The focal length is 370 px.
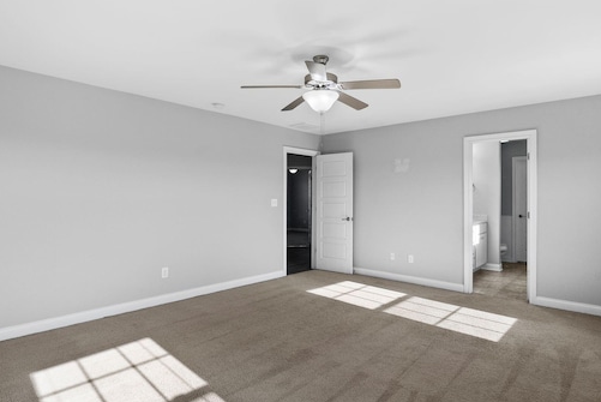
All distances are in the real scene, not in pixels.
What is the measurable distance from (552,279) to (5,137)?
5953 millimetres

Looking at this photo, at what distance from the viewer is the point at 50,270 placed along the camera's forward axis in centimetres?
382

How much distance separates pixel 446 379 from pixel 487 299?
95.2 inches

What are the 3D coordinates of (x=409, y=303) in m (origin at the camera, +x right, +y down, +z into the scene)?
(1.36, 1.26, 4.49)

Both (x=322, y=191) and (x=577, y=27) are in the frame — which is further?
(x=322, y=191)

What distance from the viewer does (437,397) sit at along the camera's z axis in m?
2.38

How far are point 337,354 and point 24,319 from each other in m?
2.97

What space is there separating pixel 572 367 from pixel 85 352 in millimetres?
3928

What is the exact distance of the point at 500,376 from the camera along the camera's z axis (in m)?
2.63

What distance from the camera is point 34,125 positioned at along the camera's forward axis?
3721mm

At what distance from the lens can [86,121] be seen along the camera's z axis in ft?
13.3

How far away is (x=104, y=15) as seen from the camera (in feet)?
8.23

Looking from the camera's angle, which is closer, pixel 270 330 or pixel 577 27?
pixel 577 27

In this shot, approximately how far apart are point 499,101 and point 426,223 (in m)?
1.97

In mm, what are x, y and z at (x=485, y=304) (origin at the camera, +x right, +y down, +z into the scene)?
(2270, 1264, 4390)

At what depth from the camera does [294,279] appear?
232 inches

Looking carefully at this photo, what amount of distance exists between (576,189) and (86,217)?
17.8ft

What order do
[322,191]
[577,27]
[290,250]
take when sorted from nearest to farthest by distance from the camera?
[577,27] < [322,191] < [290,250]

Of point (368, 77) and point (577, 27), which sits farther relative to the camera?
point (368, 77)

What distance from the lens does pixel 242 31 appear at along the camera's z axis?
8.79ft

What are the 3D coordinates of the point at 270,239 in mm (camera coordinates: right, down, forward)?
(-461, 607, 5904)

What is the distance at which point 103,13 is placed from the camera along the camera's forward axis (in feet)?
8.18

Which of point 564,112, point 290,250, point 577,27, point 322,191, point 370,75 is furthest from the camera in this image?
point 290,250
